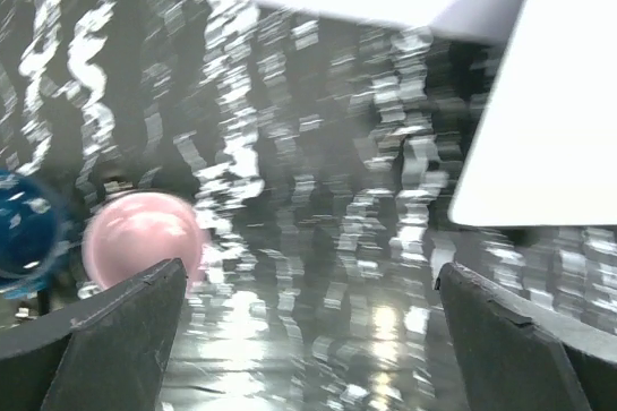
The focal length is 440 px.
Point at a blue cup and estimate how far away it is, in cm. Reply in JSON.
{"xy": [1, 231], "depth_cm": 35.5}
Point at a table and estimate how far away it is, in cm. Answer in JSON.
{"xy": [330, 391], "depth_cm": 44.1}
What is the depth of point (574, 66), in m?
0.403
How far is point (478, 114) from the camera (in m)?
0.532
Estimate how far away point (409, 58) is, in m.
0.511
